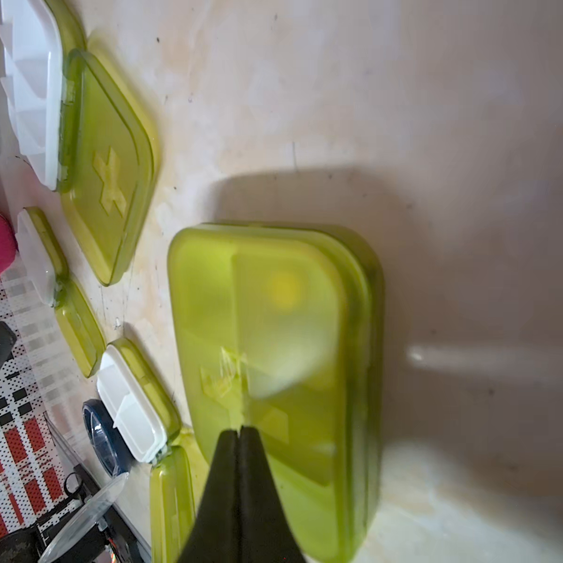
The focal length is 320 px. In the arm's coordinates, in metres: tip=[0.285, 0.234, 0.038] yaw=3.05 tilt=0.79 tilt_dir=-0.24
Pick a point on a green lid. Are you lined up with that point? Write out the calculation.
Green lid: pixel (275, 294)
Where the gripper would land if lowered vertically: (295, 403)
Error right in the image ≈ 0.006 m (measured in the arm's xy plane; from this camera angle, the point appears left of the landing spot)
Error up in the image ≈ 0.049 m
Image right, in the arm's axes = (cos(yaw), sin(yaw)) = (cos(3.05), sin(3.05)) = (-0.996, 0.091)
Image up, in the arm's axes = (-sin(yaw), cos(yaw)) = (-0.091, -0.996)
Move = error right * image right + error up * image up = 0.006 * (-0.996, 0.091) + 0.049 * (-0.091, -0.996) = (-0.010, -0.048) m
Goal = tip + move = (0.285, 0.234) + (-0.010, -0.048) = (0.275, 0.186) m
Distance to move = sqrt((-0.010)^2 + (-0.048)^2) = 0.049 m
Lined up (within 0.02 m)? 0.049 >= 0.02, so no
